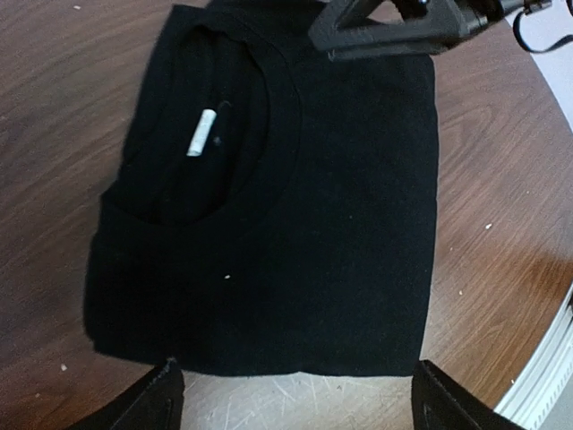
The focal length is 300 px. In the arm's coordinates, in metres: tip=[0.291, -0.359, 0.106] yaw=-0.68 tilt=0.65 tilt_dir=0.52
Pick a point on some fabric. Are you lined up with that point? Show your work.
Fabric: pixel (273, 253)
Going straight down, the gripper lands at: (258, 331)
Gap right in the image ~ 0.010 m
Gap up in the image ~ 0.051 m
Image right, in the arm's axes = (cos(yaw), sin(yaw)) = (cos(-0.68), sin(-0.68)) = (0.778, -0.629)
Image up, in the arm's axes = (-sin(yaw), cos(yaw)) = (0.629, 0.778)
Move = gap right * image right + gap up * image up = 0.010 * (0.778, -0.629) + 0.051 * (0.629, 0.778) = (0.040, 0.033) m
Target = tip + move = (0.291, -0.359) + (0.040, 0.033) = (0.331, -0.326) m
Length of the move = sqrt(0.040**2 + 0.033**2) = 0.052 m
Lined up (within 0.02 m)? 0.052 >= 0.02, so no
